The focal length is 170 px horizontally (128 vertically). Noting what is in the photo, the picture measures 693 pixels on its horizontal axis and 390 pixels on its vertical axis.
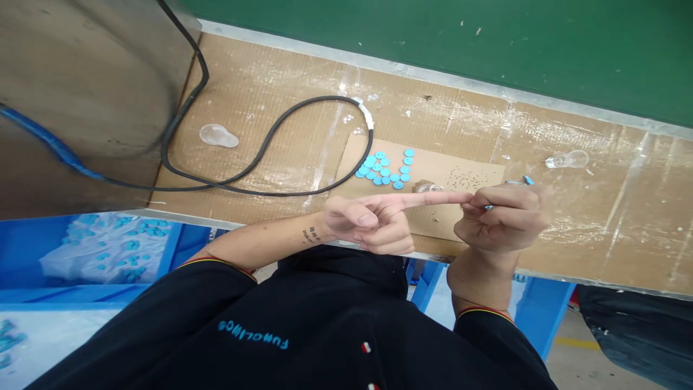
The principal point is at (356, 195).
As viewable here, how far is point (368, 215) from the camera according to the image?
0.14m

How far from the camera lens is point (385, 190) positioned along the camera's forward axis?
11.51 inches

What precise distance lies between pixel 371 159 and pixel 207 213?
301 mm

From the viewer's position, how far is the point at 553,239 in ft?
1.05

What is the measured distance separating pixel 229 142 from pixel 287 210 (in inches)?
6.43

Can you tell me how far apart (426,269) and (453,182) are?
40.8cm

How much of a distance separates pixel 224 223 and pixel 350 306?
10.40 inches

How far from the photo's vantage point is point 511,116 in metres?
0.30

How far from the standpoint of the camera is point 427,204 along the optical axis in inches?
6.37

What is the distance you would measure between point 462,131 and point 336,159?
0.23 meters

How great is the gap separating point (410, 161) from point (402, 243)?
20.3cm

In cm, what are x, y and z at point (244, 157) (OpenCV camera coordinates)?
(-18.7, -8.5, 28.3)

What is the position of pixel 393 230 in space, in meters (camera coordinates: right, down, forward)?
(0.030, 0.038, 0.139)

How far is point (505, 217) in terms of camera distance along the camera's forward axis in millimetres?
123

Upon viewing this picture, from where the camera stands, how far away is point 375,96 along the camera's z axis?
287 mm

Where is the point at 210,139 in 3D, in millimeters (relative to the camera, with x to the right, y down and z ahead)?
(-215, -111, 250)

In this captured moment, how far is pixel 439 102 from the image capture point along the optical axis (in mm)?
293

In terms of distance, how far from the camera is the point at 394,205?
0.537ft
